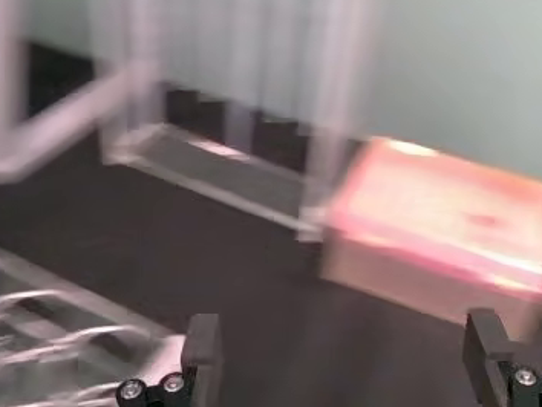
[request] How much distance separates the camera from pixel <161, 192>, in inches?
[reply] The camera is 16.2 in from pixel <161, 192>.
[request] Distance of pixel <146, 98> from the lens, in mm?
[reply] Pixel <146, 98> sits about 427 mm away.
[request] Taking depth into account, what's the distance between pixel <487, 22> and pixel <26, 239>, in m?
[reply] Around 0.553 m.
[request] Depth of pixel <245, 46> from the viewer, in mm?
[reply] It's roughly 824 mm from the lens.
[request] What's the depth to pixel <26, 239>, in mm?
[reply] The camera is 372 mm from pixel <26, 239>.
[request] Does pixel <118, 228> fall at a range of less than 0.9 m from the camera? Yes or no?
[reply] Yes.
